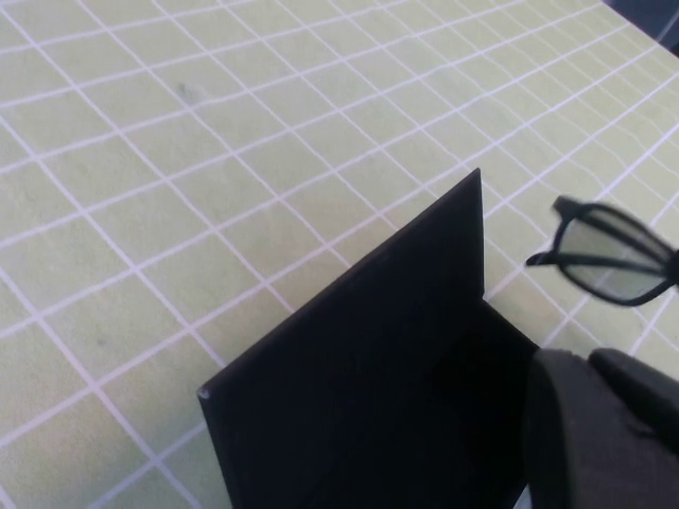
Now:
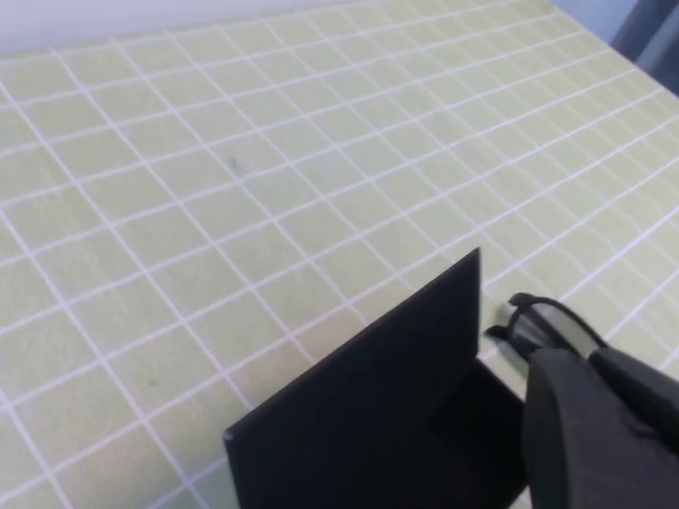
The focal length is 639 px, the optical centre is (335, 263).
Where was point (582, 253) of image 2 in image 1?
[570, 189]
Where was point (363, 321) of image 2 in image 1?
[346, 264]
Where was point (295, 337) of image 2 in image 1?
[271, 285]
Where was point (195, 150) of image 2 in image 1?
[136, 73]
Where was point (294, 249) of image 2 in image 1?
[261, 186]
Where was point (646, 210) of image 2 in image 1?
[628, 144]
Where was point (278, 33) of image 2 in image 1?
out of view
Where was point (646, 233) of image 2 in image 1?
[630, 168]
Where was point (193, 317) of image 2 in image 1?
[147, 264]
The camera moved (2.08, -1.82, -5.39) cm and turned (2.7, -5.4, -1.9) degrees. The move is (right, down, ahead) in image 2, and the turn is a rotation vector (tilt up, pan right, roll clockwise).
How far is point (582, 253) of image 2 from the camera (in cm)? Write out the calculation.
In image 1: (570, 189)
Lens distortion: small
With the camera's turn undone = (570, 189) rotated by (-2.7, 5.4, 1.9) degrees = (642, 226)
Disparity in x = 642 - 582 = 60 px
Pixels from centre = 642 - 335 = 307 px
Depth = (focal length × move right - pixels from centre × move ahead) / disparity = (639 × 2.08 - 307 × (-5.39)) / 60 = (1329.12 - (-1654.73)) / 60 = 2983.85 / 60 = 49.7 cm
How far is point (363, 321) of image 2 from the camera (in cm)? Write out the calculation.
In image 1: (346, 264)
Lens distortion: small
With the camera's turn undone = (346, 264) rotated by (-2.7, 5.4, 1.9) degrees = (406, 296)
Disparity in x = 406 - 363 = 43 px
Pixels from centre = 406 - 335 = 71 px
Depth = (focal length × move right - pixels from centre × move ahead) / disparity = (639 × 2.08 - 71 × (-5.39)) / 43 = (1329.12 - (-382.69)) / 43 = 1711.81 / 43 = 39.8 cm
